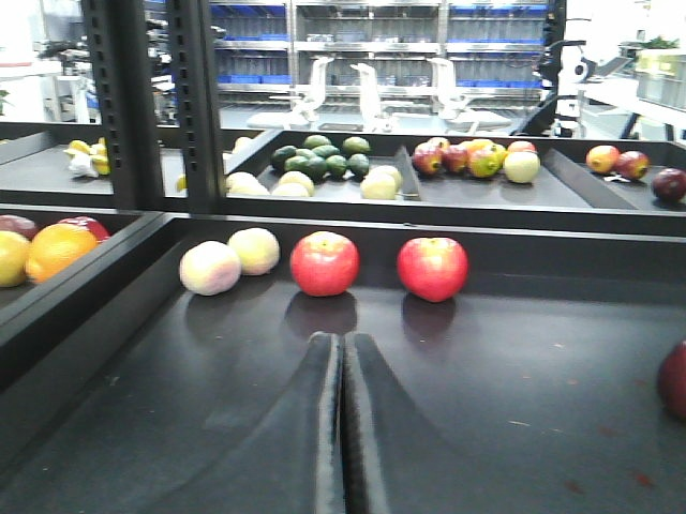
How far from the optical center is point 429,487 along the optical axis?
0.063m

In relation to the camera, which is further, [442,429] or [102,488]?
[442,429]

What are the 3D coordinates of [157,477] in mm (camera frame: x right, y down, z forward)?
(-153, 200, 453)

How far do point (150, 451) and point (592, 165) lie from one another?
1.324 m

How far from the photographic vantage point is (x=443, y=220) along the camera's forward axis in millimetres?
935

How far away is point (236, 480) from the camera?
0.065 metres

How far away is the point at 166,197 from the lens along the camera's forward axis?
97.7cm

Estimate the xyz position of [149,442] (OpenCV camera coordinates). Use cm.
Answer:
(-17.3, 18.5, 49.0)

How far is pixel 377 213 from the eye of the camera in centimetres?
94.4

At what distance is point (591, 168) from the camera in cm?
144.8

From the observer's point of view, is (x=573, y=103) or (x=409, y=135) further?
(x=573, y=103)

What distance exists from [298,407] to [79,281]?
64.5 cm

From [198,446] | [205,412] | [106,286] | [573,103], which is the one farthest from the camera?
[573,103]

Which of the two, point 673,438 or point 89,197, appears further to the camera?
point 89,197

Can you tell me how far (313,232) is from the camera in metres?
0.855

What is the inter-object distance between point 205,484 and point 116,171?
36.21 inches

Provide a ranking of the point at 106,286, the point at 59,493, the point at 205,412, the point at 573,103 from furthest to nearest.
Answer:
1. the point at 573,103
2. the point at 106,286
3. the point at 205,412
4. the point at 59,493

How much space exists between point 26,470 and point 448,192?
100.7 centimetres

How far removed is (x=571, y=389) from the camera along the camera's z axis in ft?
1.869

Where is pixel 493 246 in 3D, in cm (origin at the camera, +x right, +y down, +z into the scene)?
(24.1, 1.0, 83.0)

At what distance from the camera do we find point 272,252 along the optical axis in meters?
0.822

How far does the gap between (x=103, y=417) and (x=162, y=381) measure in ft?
0.230

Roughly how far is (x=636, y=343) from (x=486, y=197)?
2.014 ft
